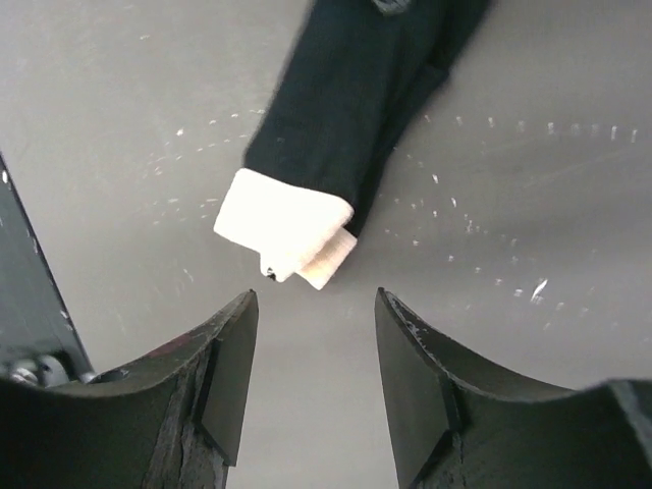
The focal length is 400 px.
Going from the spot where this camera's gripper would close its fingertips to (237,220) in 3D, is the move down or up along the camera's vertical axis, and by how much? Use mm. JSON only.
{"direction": "up", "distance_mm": 34}

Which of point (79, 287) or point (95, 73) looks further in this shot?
point (79, 287)

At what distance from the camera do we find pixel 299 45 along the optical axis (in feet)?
0.617

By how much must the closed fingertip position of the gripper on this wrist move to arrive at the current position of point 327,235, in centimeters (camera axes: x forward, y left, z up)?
(3.9, -0.4, 2.6)

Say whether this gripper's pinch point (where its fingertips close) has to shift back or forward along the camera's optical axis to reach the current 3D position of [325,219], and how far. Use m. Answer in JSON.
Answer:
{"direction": "forward", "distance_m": 0.036}

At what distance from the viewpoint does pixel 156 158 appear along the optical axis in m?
0.242

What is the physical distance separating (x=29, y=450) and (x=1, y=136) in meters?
0.305

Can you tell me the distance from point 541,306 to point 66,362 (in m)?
0.327

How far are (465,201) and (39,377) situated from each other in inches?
13.01

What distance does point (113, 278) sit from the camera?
27.2cm

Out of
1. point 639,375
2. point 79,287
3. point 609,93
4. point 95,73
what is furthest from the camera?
point 79,287

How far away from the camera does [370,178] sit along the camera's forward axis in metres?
0.218

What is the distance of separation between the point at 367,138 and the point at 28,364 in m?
0.307

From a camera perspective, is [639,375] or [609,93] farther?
[639,375]

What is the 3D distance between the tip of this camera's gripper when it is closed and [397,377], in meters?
0.051

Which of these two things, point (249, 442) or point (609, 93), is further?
point (249, 442)

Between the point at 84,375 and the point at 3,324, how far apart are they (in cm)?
7.1

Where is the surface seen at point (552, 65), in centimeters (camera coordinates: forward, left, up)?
(18.6, -10.7, 8.6)

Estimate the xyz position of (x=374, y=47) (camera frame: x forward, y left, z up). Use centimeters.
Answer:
(17.6, -2.2, 8.9)

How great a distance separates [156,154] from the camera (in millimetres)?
241

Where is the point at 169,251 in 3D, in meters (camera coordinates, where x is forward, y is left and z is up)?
(0.257, 0.101, -0.002)

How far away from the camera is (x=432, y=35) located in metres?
0.176

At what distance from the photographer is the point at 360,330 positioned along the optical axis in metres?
0.243

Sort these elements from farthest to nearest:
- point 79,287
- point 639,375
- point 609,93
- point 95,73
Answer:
point 79,287, point 95,73, point 639,375, point 609,93

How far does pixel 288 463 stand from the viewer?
283 mm

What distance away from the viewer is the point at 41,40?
23.7cm

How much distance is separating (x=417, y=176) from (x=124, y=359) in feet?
0.791
